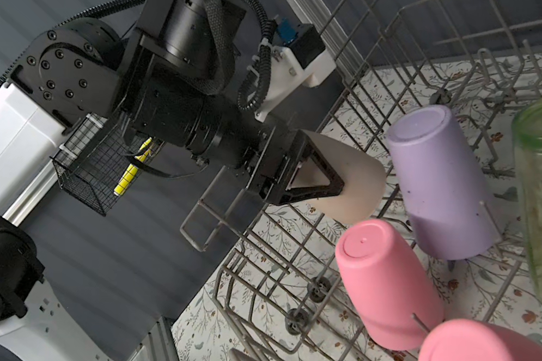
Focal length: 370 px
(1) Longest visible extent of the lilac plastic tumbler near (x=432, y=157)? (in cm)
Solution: about 14.2 cm
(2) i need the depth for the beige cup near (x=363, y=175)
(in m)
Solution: about 0.373 m
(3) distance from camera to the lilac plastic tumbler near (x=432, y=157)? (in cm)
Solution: about 32.1 cm
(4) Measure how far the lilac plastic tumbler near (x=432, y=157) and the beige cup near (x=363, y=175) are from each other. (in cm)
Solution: about 7.1 cm
